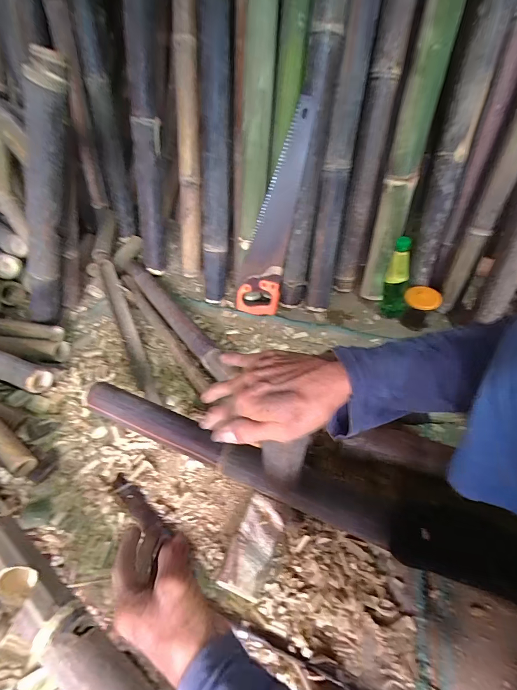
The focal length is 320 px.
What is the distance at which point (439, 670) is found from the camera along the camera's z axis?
0.431 metres

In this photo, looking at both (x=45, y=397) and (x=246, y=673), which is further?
(x=45, y=397)

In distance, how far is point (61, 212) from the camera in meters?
0.802

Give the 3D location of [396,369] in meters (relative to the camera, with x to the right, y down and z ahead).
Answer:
(0.131, 0.023, 0.306)

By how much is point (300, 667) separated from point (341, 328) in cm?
65.5

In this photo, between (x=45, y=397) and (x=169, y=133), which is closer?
(x=45, y=397)

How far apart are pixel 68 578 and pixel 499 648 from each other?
648mm

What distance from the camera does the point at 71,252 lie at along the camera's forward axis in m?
0.926

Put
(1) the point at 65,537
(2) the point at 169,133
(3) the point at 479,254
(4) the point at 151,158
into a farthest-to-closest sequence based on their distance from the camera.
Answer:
(2) the point at 169,133, (4) the point at 151,158, (3) the point at 479,254, (1) the point at 65,537

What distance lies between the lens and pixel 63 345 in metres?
0.852

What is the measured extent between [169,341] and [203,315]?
0.448 feet

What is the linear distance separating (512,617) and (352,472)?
278 mm

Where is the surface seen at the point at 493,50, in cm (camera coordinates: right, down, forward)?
(42.9, -53.7, 58.6)

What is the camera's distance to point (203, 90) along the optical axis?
2.488 feet

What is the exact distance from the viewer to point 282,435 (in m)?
0.302

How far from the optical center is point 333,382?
29.9 cm

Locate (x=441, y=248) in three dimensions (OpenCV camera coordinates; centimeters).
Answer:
(44.8, -23.5, 78.5)

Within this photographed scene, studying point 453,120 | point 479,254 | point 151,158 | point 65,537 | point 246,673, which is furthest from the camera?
point 151,158

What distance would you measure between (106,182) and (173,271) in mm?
397

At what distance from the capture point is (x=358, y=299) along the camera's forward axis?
912 millimetres

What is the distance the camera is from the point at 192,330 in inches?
32.03

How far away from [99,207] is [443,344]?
4.110 feet
